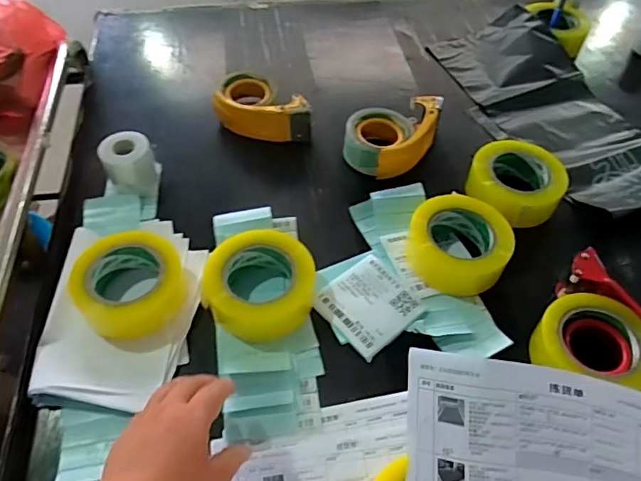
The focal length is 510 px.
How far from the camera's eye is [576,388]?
1.076ft

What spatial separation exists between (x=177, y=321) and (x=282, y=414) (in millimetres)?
169

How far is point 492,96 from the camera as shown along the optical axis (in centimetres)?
91.8

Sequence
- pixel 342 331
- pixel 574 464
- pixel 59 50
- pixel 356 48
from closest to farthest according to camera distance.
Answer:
1. pixel 574 464
2. pixel 342 331
3. pixel 59 50
4. pixel 356 48

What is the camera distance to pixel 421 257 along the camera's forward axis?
67.2 centimetres

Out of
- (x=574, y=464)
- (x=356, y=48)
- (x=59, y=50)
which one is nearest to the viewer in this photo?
(x=574, y=464)

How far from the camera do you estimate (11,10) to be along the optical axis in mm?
725

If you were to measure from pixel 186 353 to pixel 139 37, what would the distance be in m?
0.693

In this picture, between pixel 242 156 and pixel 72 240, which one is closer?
pixel 72 240

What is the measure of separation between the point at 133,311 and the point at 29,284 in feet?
0.579

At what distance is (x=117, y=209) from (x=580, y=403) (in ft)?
2.053

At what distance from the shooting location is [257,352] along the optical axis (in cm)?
59.9

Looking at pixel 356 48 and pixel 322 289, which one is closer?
pixel 322 289

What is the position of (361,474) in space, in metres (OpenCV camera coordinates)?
(0.041, 0.239, 0.525)

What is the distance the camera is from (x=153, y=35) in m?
1.012

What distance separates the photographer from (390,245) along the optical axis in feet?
2.313

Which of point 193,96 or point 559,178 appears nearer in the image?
point 559,178

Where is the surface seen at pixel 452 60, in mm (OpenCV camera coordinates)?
(258, -352, 1004)

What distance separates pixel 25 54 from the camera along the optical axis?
0.735 meters

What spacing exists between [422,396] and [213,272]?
1.039ft

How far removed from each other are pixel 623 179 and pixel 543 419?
60.9 centimetres

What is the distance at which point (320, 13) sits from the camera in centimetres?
111.6

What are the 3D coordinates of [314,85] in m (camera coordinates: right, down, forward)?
(-0.012, -0.284, 0.938)
